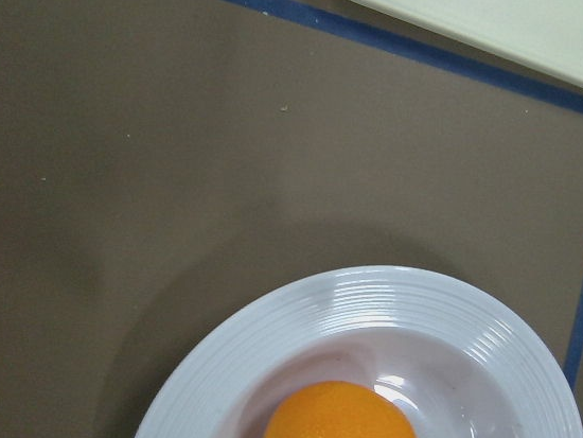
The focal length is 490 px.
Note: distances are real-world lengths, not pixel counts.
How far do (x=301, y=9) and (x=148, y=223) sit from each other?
12.6 centimetres

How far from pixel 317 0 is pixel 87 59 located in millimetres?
111

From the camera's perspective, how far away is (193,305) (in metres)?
0.235

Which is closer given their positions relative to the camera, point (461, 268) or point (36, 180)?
point (36, 180)

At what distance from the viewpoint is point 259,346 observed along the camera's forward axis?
206 mm

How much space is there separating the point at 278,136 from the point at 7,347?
0.509 ft

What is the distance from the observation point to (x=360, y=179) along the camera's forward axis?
0.247 meters

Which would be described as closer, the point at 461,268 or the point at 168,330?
the point at 168,330

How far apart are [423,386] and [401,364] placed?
0.80 inches

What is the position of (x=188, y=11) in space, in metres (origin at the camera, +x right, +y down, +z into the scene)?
(-0.048, -0.096, 0.230)

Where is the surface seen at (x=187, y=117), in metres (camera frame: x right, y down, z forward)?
(-0.049, -0.048, 0.232)

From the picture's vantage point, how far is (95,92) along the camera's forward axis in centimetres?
22.6

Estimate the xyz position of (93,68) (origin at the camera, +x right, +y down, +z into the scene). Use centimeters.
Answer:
(-8.9, -6.8, 22.5)

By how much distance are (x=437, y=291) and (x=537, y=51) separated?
0.141 meters

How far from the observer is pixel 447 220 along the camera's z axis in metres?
0.255

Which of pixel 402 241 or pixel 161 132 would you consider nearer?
pixel 161 132

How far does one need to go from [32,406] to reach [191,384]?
0.081 metres

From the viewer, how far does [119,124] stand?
0.228m

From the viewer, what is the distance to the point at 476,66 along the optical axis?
0.254 meters

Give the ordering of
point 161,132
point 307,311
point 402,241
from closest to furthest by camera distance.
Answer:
point 307,311
point 161,132
point 402,241

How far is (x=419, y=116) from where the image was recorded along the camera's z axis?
0.821ft

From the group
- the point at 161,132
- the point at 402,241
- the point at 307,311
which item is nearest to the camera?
the point at 307,311

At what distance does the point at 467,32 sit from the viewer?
241 millimetres
